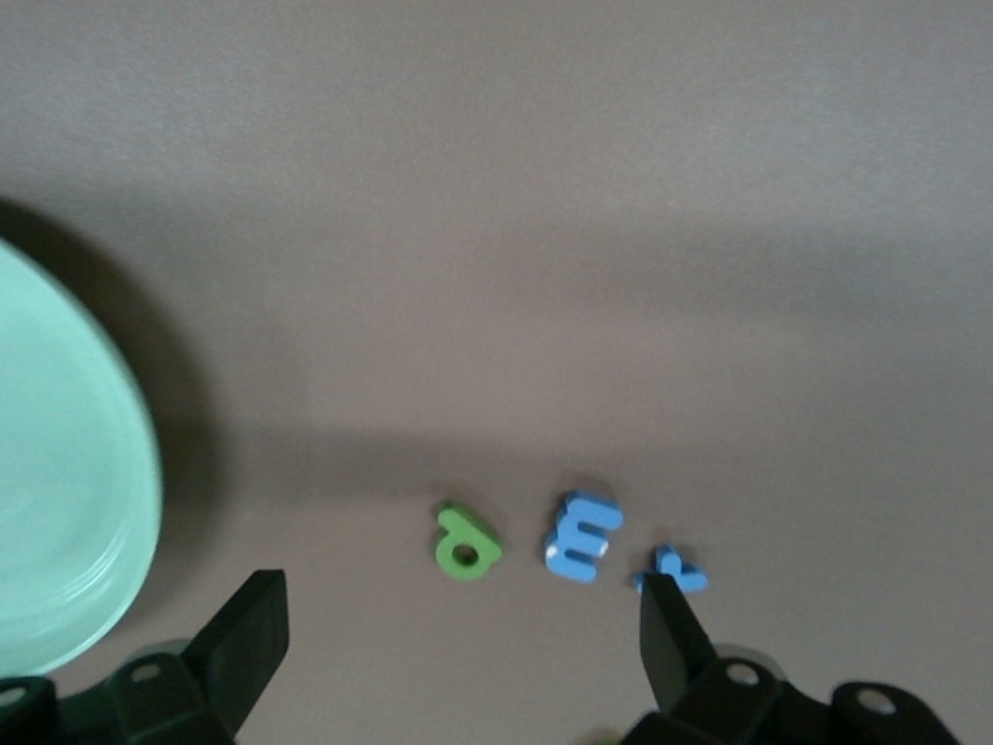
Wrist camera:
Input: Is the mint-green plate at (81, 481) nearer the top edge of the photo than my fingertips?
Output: yes
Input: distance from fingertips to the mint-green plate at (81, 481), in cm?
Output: 16.9 cm
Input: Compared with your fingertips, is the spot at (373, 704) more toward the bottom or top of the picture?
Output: bottom
